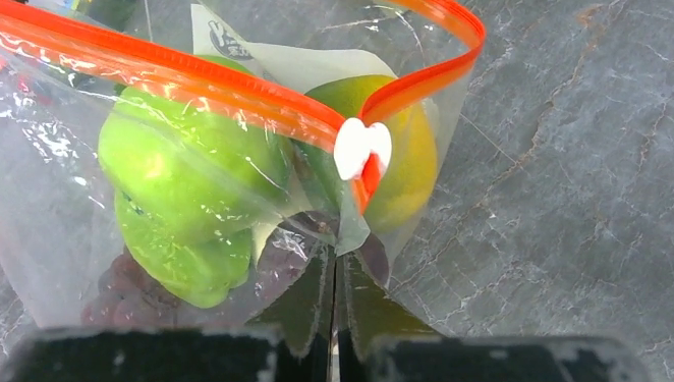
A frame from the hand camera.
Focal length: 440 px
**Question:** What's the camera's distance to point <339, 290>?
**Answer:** 102 millimeters

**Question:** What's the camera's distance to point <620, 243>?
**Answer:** 237 millimeters

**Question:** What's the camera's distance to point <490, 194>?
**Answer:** 272 millimeters

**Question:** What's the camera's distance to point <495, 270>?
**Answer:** 255 millimeters

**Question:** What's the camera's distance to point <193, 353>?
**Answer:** 34 millimeters

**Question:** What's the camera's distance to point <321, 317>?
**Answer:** 86 millimeters

